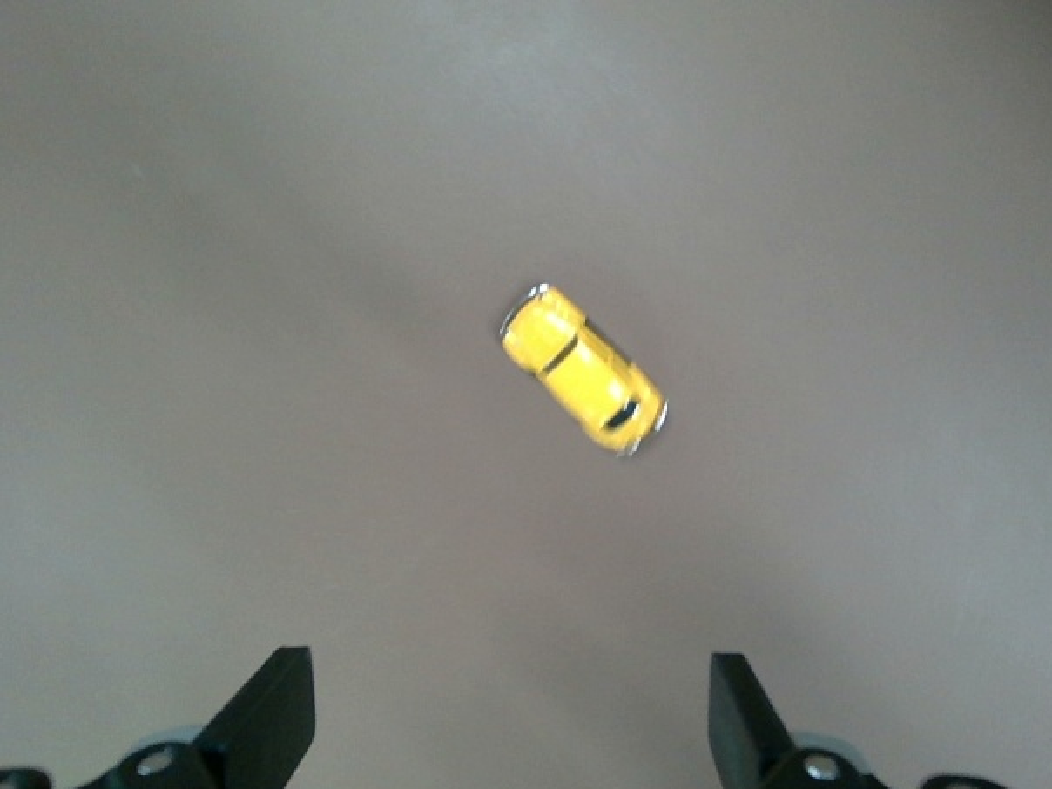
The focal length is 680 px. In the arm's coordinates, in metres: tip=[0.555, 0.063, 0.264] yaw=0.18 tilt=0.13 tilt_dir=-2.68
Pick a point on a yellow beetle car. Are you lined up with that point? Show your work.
Yellow beetle car: at (547, 335)
Going straight down, the gripper lands at: (593, 450)
Offset right in the image ≈ -0.024 m
Offset up in the image ≈ 0.074 m
Image right, in the arm's axes = (cos(yaw), sin(yaw)) = (cos(0.18), sin(0.18)) = (0.984, 0.179)
Image up, in the arm's axes = (-sin(yaw), cos(yaw)) = (-0.179, 0.984)
Move = offset right * image right + offset up * image up = -0.024 * (0.984, 0.179) + 0.074 * (-0.179, 0.984) = (-0.037, 0.069) m
Goal = tip + move = (0.555, 0.063) + (-0.037, 0.069) = (0.518, 0.132) m
Length of the move = sqrt((-0.037)^2 + 0.069^2) = 0.078 m
Lined up (within 0.02 m)? 0.078 >= 0.02, so no
